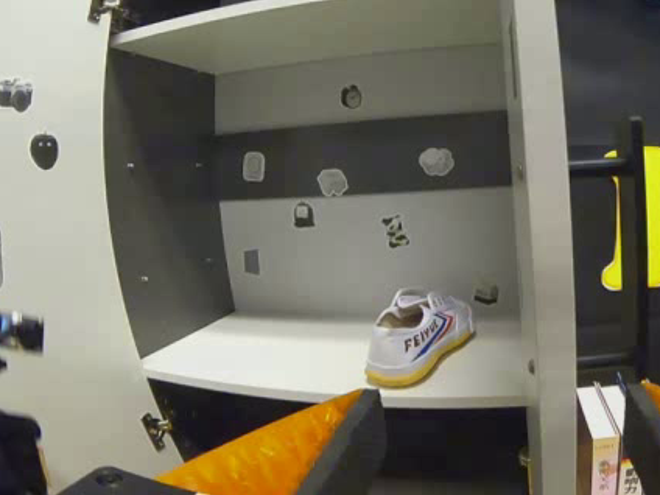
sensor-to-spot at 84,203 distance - 0.528 m
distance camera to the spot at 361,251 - 0.770 m
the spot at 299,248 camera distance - 0.806 m
